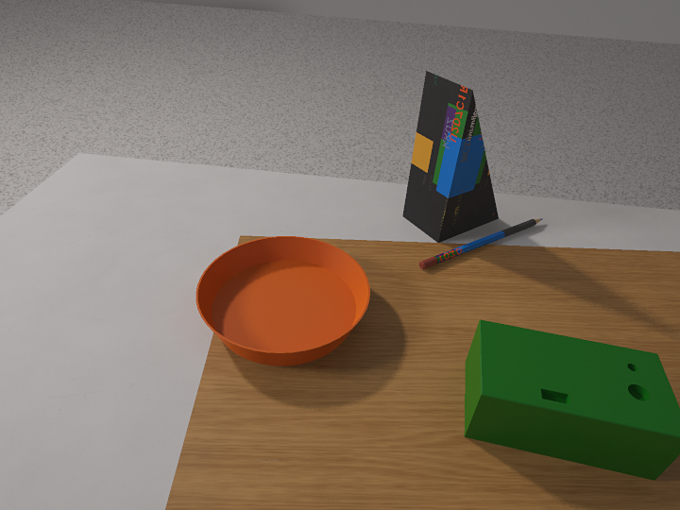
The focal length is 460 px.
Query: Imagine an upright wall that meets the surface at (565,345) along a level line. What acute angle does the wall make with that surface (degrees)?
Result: 90 deg
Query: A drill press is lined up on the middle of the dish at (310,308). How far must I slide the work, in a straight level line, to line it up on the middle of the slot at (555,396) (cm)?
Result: 17.5cm
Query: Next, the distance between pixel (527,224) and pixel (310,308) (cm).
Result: 22.7cm
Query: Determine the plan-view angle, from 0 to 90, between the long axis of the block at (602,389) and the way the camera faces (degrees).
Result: 80 deg
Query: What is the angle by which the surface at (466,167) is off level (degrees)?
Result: 90 deg
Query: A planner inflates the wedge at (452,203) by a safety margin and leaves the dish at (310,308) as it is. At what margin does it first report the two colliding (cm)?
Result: 9.6cm
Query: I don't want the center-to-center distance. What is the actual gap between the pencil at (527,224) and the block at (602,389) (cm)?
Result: 9.2cm
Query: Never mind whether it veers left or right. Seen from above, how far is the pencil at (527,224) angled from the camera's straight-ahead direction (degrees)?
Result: 56 deg
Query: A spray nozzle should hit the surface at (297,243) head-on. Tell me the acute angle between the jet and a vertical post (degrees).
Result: 68 deg
